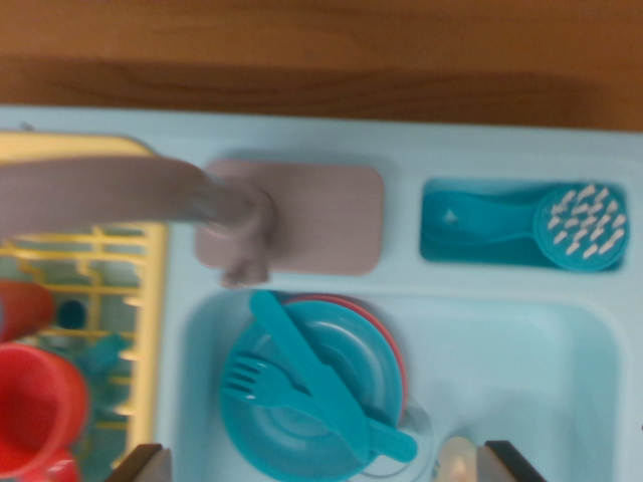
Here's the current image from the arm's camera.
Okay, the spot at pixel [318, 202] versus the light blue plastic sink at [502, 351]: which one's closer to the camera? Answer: the spot at pixel [318, 202]
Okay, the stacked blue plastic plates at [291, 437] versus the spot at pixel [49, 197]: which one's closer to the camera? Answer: the spot at pixel [49, 197]
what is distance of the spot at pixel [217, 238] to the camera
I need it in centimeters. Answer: roughly 23.1 cm
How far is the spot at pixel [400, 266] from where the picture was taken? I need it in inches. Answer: roughly 11.1 in
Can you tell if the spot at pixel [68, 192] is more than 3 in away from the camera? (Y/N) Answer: Y
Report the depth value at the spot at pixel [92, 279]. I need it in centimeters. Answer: roughly 33.8 cm
